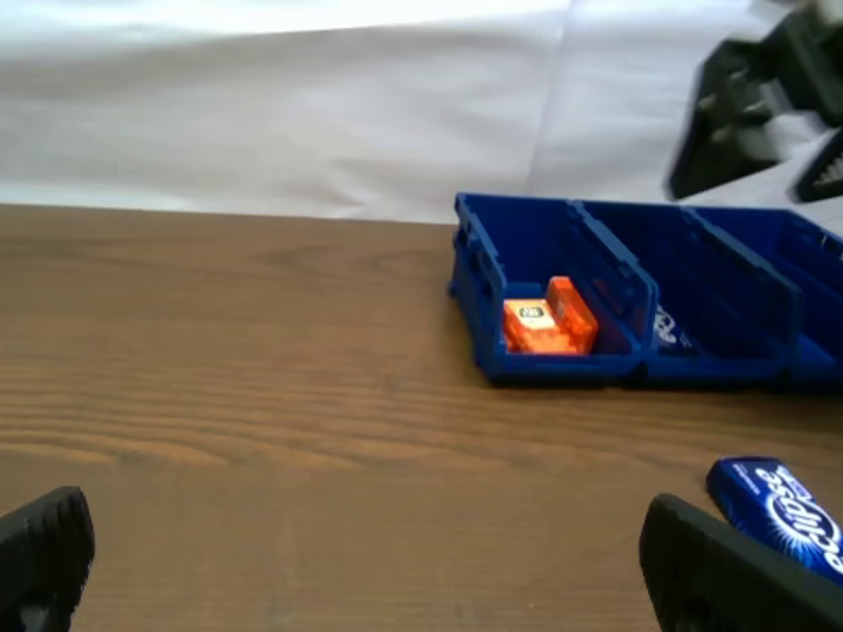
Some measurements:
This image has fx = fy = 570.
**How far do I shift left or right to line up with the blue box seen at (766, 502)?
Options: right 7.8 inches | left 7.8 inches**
right 7.8 inches

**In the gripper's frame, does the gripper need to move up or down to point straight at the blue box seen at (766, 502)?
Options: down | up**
down

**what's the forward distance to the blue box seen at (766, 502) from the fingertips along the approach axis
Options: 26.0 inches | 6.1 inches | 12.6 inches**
6.1 inches

